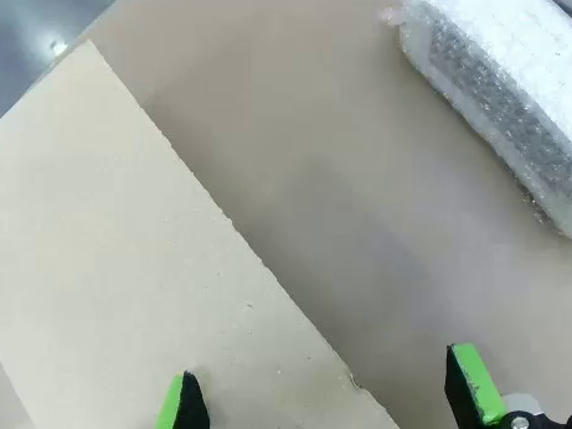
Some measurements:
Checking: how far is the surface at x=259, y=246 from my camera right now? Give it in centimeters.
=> 25.6 cm
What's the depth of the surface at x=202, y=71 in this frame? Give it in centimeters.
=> 28.5 cm
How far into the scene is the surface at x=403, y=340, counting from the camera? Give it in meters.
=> 0.231 m
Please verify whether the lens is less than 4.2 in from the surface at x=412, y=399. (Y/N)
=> N
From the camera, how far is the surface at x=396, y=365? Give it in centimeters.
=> 22.9 cm
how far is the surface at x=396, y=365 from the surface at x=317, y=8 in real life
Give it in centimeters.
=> 22.7 cm
